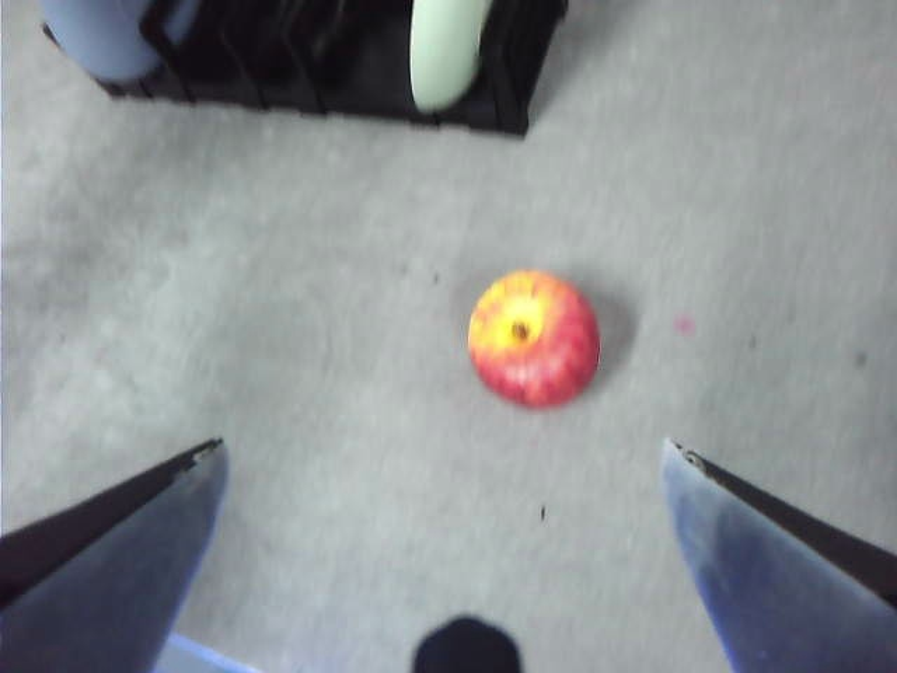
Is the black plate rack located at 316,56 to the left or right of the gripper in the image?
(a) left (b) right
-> a
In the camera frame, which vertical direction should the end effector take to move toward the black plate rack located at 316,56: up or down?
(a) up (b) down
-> a
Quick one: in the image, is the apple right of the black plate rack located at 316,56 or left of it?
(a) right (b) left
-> a
